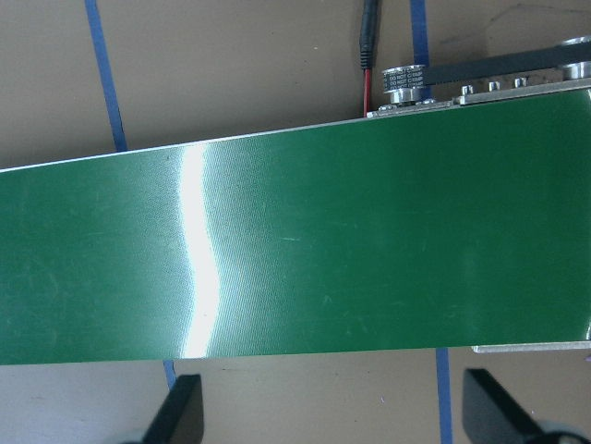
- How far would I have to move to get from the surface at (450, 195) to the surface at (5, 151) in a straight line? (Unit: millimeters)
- approximately 366 mm
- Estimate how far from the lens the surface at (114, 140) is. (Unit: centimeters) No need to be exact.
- approximately 35 cm
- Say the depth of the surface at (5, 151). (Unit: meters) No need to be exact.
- approximately 0.37 m
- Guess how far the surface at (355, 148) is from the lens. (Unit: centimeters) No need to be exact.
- approximately 25 cm
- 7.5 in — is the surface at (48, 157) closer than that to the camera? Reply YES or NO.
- NO
